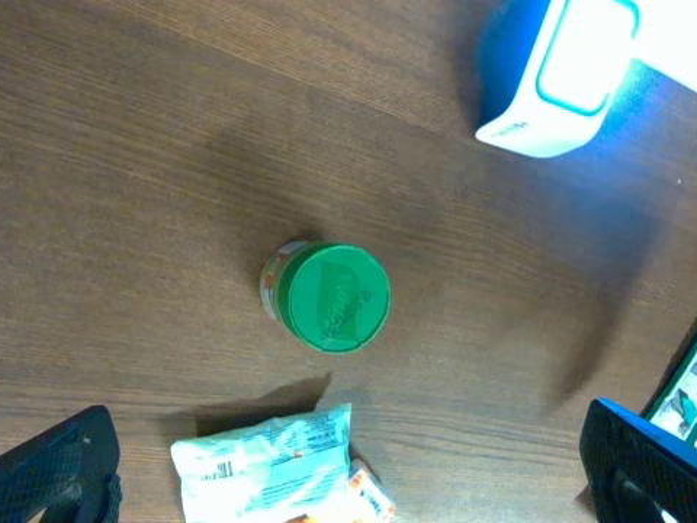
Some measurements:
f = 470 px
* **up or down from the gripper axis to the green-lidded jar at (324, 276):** down
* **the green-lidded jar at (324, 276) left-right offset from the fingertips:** 1.7 centimeters to the left
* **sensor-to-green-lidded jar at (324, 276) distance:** 27.6 centimeters
